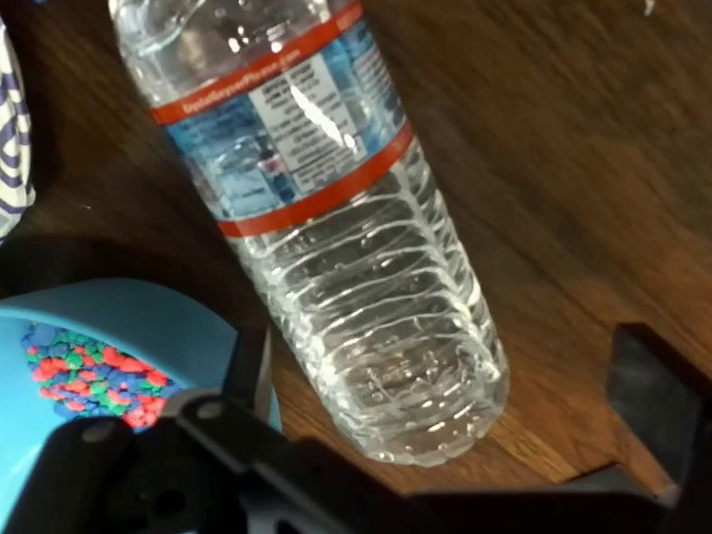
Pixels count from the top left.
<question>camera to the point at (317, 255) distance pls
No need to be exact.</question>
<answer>That's 158 mm.</answer>
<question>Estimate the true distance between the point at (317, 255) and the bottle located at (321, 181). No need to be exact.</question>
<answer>Somewhere around 20 mm.</answer>
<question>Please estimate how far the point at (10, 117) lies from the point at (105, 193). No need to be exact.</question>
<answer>approx 63 mm</answer>
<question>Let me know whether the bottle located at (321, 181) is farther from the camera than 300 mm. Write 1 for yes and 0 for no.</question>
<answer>0</answer>
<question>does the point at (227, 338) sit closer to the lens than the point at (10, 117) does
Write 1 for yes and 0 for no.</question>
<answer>0</answer>
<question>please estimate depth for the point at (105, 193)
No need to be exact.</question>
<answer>The depth is 255 mm.</answer>
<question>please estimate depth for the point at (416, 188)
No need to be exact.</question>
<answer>It's roughly 159 mm from the lens.</answer>
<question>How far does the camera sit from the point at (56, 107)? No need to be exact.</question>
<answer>Looks like 238 mm.</answer>
